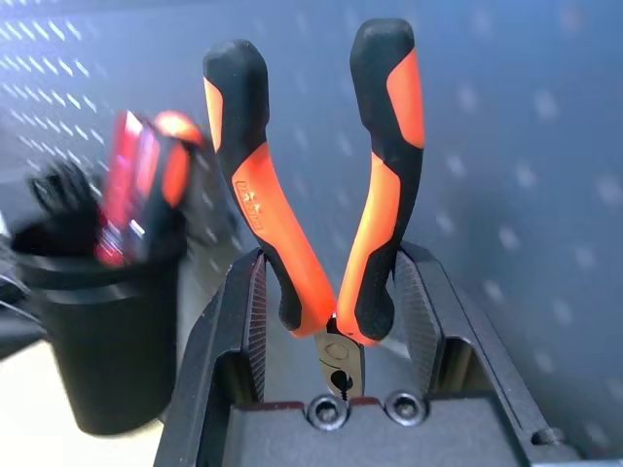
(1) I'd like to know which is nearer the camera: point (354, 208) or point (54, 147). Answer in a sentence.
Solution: Point (354, 208) is closest.
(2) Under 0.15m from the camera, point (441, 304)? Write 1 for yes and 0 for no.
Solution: 1
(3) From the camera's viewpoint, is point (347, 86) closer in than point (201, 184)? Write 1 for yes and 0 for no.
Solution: 1
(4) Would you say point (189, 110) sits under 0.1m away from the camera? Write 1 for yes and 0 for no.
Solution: 0
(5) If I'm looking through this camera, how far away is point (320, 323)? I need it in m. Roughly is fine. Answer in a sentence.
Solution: The camera is 0.11m from point (320, 323).
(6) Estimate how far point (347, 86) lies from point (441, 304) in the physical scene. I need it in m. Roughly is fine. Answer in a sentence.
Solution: I'd say 0.13m.
